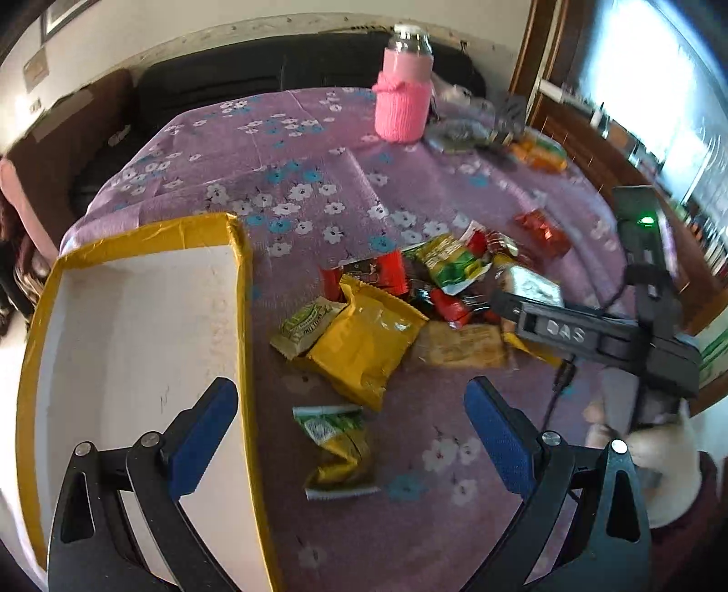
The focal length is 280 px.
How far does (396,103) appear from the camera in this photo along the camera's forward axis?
311 millimetres

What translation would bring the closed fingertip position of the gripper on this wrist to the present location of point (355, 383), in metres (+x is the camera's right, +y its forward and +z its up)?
(0.003, 0.025, -0.013)

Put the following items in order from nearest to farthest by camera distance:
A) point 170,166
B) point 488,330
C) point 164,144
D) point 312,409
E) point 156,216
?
1. point 312,409
2. point 488,330
3. point 156,216
4. point 170,166
5. point 164,144

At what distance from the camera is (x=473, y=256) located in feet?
0.696

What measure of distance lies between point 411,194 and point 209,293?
227 millimetres

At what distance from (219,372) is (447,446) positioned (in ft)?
0.527

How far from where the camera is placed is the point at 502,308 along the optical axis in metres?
0.178

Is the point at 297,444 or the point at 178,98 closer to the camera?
the point at 297,444

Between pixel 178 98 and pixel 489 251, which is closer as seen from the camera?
pixel 489 251

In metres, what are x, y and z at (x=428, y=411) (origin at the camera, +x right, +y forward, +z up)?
(0.052, 0.171, -0.075)

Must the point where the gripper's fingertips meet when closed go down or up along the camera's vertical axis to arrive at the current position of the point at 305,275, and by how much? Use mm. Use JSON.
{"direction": "up", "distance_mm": 54}

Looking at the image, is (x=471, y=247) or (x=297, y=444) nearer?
(x=297, y=444)

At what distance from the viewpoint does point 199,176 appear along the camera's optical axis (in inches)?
11.48

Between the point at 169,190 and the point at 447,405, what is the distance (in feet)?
1.199

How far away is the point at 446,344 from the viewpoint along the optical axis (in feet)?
0.616

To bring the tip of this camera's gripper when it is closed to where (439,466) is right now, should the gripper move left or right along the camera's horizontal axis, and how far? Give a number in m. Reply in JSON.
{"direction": "right", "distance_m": 0.058}

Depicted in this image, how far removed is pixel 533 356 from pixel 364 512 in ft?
0.584

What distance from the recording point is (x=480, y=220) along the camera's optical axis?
0.276m

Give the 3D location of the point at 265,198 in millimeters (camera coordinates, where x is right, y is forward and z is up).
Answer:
(-88, 269, 104)

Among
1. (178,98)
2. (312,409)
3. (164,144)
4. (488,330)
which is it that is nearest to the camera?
(312,409)

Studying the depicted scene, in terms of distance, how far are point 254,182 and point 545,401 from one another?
34.2cm

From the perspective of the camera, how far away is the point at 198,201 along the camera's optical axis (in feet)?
0.801

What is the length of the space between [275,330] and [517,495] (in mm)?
216

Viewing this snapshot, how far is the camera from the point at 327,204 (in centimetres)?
27.0

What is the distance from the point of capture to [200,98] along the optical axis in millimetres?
950

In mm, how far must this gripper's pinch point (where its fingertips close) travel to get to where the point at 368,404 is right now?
42

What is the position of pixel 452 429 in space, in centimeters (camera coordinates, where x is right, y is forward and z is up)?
(6.8, 16.4, -8.8)
